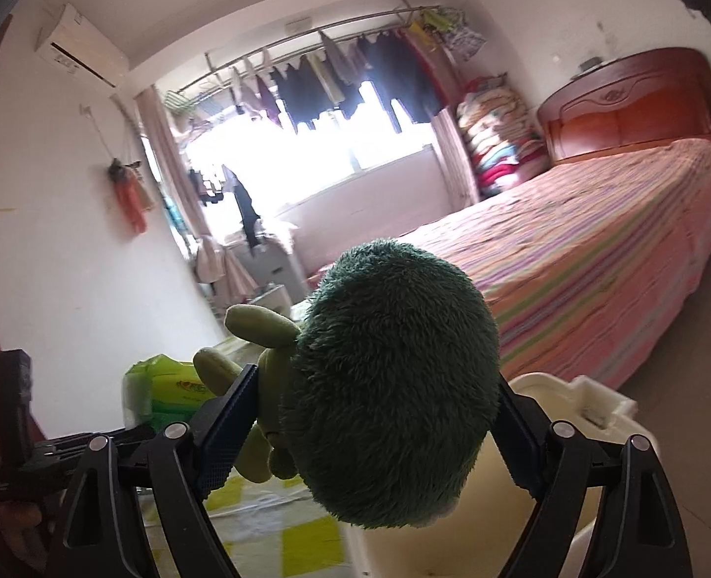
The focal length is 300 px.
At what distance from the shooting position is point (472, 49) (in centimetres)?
196.1

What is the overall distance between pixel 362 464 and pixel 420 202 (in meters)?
3.11

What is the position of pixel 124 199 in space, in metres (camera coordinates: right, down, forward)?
(-1.161, -0.443, 1.137)

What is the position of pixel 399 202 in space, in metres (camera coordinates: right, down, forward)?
(0.436, -0.869, 2.948)

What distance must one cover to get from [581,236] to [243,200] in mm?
2097

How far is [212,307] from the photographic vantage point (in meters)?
1.85

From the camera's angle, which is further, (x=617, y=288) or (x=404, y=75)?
(x=404, y=75)

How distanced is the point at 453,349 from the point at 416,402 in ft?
0.06

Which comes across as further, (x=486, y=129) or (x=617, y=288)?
(x=486, y=129)

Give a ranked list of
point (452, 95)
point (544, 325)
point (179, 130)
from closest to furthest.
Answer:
point (544, 325) → point (179, 130) → point (452, 95)

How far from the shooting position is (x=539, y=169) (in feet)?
6.95

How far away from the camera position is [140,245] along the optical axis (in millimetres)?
1239

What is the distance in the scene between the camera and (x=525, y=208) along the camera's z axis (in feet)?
3.25

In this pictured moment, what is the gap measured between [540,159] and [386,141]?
155.4cm

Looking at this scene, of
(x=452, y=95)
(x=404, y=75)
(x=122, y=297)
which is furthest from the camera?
(x=452, y=95)

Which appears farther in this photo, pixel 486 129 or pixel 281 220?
pixel 281 220

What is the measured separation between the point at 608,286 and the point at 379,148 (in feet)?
9.32

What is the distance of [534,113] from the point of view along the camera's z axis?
2.03m

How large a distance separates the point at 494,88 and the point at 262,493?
310.9 centimetres

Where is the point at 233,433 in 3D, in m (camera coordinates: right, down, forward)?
(-0.040, 0.046, 0.083)

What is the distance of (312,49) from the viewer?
204.6cm

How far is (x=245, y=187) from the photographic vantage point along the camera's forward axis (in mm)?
2077

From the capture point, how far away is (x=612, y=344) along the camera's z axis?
17.61 inches
